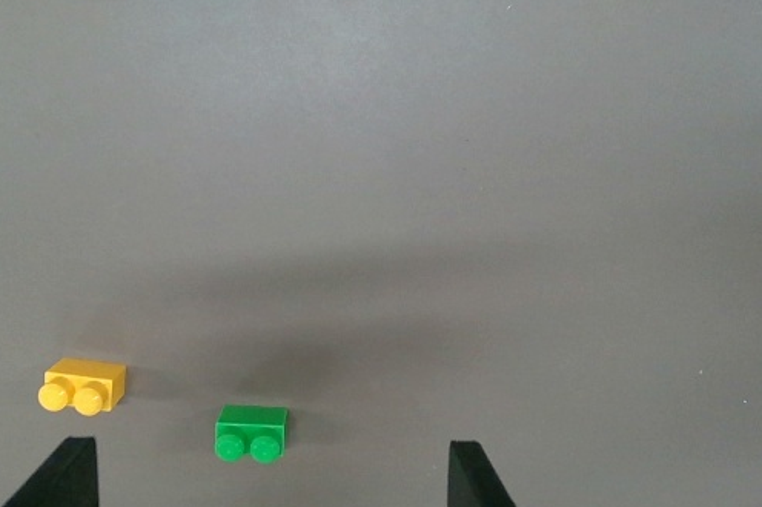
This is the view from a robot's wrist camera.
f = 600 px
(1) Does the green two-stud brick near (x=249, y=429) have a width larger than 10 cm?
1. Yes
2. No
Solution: 2
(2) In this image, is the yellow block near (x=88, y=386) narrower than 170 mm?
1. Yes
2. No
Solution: 1
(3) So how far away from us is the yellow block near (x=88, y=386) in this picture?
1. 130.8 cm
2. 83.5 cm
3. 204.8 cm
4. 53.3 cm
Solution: 4
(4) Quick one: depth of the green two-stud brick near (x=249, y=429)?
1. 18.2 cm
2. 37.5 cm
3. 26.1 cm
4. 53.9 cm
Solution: 4
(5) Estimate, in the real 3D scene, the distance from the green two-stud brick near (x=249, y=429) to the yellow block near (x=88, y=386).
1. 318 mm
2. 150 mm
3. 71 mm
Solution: 2
